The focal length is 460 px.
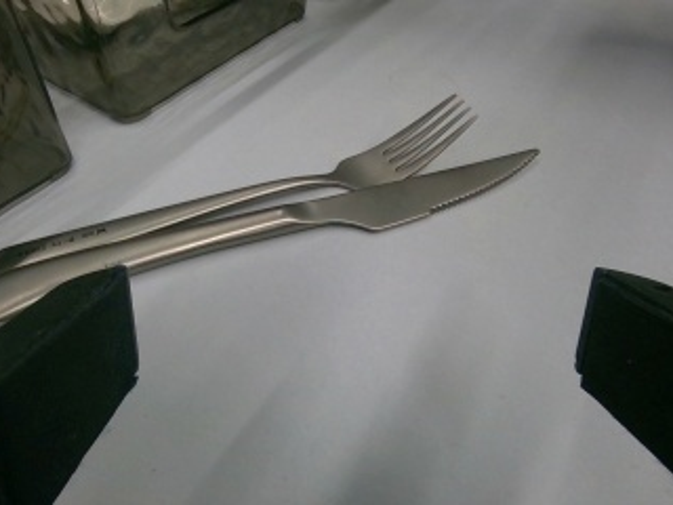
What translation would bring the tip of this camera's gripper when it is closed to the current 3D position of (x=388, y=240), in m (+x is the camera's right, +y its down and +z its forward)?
(0.015, -0.011, 0.065)

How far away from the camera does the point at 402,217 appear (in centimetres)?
18.3

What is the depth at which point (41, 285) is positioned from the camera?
0.472 ft

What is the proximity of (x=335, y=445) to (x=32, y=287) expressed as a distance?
0.109 metres

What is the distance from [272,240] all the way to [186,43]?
0.109 m

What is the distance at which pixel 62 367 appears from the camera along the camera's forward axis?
0.063m

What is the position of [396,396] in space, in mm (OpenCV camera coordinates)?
(18, 44, 139)

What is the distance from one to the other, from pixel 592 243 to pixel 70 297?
0.190 metres

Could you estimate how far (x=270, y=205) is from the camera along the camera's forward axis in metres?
0.183

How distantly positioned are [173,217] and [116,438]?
3.13 inches

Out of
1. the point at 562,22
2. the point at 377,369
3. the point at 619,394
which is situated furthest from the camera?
the point at 562,22

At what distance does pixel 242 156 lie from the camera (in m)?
0.198

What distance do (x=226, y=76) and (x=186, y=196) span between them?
3.48 inches

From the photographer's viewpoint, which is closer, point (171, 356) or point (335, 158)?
point (171, 356)

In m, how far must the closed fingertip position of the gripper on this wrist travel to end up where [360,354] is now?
0.043

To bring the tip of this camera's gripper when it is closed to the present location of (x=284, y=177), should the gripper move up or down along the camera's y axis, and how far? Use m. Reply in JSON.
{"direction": "up", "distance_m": 0.038}

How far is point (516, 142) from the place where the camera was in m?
0.228

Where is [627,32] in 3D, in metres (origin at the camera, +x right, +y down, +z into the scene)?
(0.201, -0.152, 0.322)

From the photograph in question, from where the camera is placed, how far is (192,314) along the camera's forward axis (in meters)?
0.148

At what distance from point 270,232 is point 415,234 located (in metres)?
0.057

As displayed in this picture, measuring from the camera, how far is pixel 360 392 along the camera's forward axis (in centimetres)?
13.9

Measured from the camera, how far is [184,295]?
152 mm

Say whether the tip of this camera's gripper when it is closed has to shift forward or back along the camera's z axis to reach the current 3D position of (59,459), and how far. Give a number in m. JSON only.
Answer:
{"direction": "back", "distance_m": 0.049}

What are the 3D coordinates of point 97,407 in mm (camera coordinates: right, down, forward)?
(-39, 26, 73)

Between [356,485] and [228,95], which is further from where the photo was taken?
[228,95]

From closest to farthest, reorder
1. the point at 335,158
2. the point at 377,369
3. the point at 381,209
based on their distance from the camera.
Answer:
the point at 377,369
the point at 381,209
the point at 335,158

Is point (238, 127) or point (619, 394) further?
point (238, 127)
